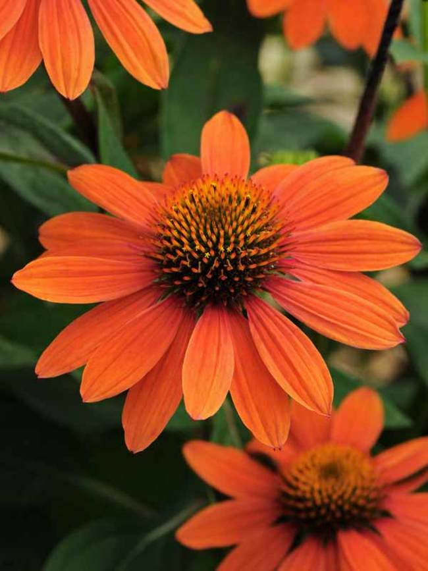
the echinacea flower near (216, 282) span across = 85 millimetres
